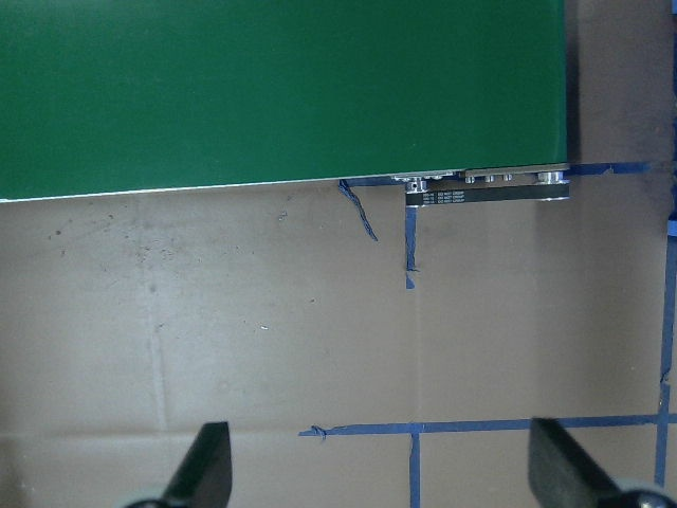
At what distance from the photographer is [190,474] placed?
0.380 ft

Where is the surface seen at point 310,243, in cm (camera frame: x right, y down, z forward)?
(-2.8, -0.9, 45.6)

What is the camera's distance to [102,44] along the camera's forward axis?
0.370 metres

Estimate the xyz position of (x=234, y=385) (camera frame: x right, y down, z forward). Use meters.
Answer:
(-0.103, 0.128, 0.477)

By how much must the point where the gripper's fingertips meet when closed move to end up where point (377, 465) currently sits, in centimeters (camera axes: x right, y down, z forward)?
(2.4, 15.0, 32.3)

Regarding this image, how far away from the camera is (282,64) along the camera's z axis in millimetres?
368

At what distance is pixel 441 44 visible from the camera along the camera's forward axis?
363 mm

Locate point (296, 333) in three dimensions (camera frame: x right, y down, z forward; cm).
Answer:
(-4.2, 7.6, 46.8)

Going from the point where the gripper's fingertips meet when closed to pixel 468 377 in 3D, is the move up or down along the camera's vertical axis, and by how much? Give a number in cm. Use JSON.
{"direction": "down", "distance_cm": 6.0}

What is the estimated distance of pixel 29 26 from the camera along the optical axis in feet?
1.215

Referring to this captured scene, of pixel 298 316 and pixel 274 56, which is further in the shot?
pixel 298 316

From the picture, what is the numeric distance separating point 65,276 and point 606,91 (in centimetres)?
52.3

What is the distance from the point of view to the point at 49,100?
37.7cm

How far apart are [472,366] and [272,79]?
31.2cm

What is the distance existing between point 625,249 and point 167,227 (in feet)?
1.384

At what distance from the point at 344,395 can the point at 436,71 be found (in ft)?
0.987

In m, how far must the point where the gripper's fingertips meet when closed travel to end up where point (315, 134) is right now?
0.261

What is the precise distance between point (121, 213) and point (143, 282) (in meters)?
0.067

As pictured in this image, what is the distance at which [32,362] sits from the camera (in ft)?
1.574

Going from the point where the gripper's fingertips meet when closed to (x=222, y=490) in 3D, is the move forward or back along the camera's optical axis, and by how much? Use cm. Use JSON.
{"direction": "back", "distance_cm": 2.3}

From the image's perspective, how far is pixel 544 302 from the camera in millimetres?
457

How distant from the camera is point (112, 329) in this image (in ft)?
1.552

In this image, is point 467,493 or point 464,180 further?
point 467,493

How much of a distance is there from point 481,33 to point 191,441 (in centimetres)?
44.6

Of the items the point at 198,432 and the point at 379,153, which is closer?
the point at 379,153
